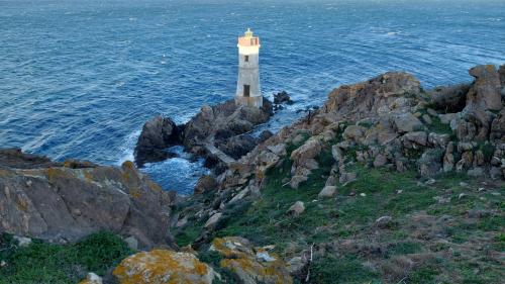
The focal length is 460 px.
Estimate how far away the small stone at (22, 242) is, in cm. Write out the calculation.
Edge pixels: (15, 240), (31, 241)
True span ≈ 36.6 cm
Span in pixels = √((31 - 15)² + (241 - 240)²) = 16 px
Distance from the camera = focal length × true span / span in pixels = 460 × 36.6 / 16 = 1052.2 cm
